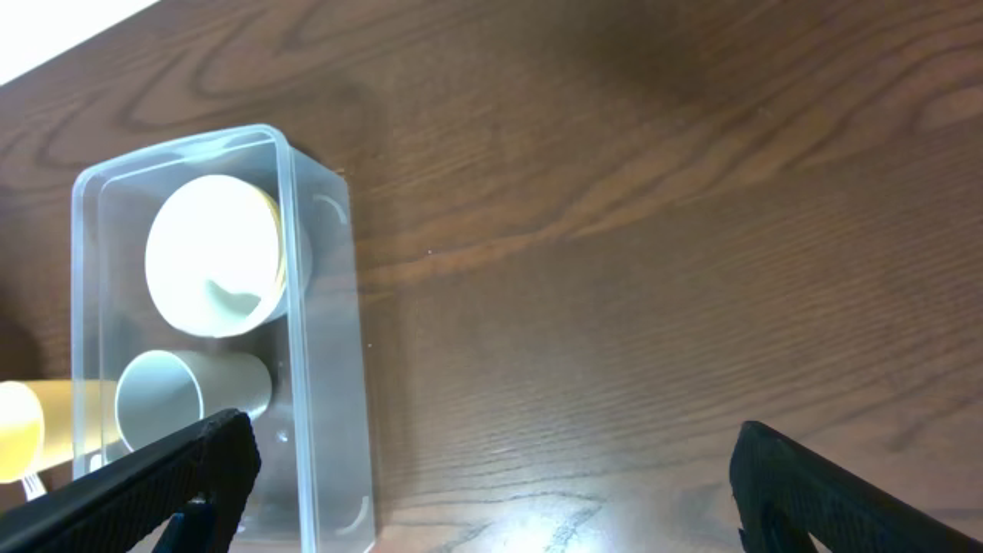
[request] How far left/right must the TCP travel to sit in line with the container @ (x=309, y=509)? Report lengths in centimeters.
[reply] left by 10.6 cm
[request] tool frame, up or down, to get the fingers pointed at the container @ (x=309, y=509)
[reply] down
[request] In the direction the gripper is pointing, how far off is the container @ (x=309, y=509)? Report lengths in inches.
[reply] about 5.4 in
